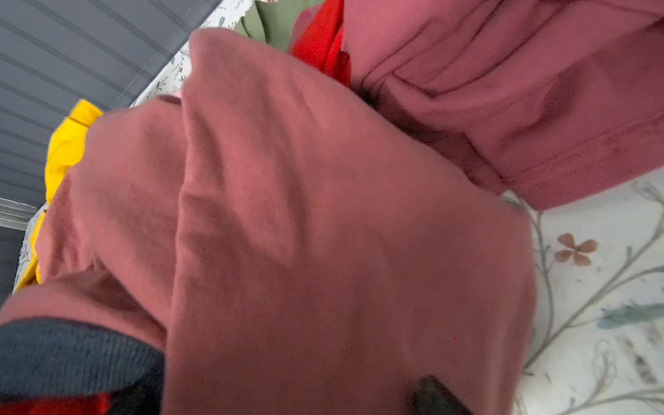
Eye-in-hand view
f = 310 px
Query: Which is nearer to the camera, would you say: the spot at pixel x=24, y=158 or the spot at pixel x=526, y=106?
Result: the spot at pixel x=526, y=106
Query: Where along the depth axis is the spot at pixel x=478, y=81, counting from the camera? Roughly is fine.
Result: approx. 6 inches
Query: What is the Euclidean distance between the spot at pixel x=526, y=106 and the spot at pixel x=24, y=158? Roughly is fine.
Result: approx. 33 inches
